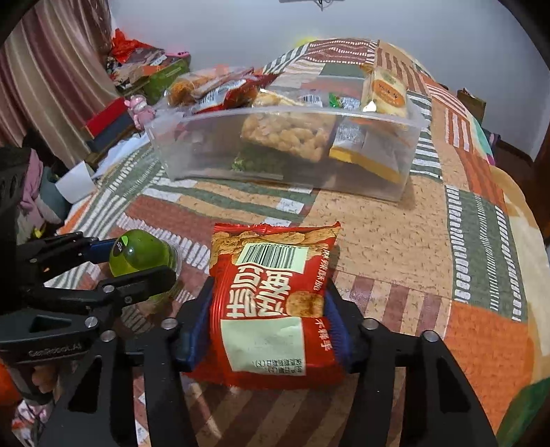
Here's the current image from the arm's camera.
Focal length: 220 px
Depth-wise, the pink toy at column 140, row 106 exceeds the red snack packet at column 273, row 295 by 70.3 cm.
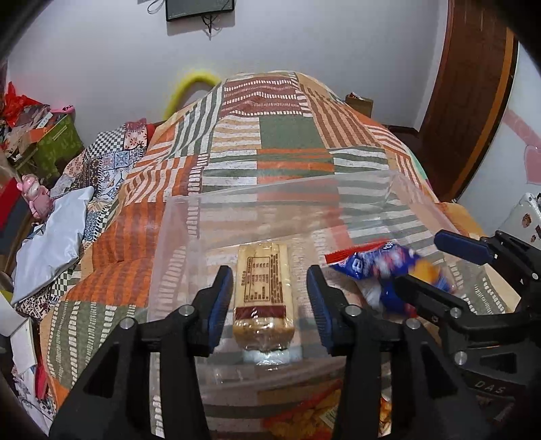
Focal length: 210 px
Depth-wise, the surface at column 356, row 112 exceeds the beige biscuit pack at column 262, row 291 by 35.1 cm.
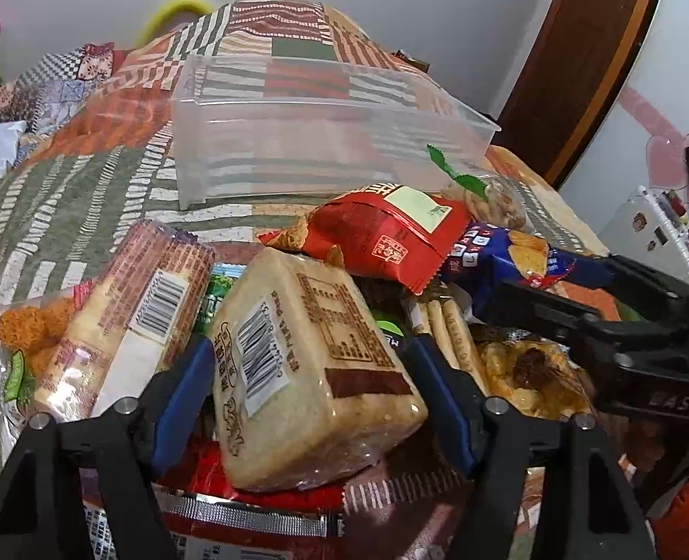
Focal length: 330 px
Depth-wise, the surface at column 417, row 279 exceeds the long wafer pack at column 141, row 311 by 3.4 cm.
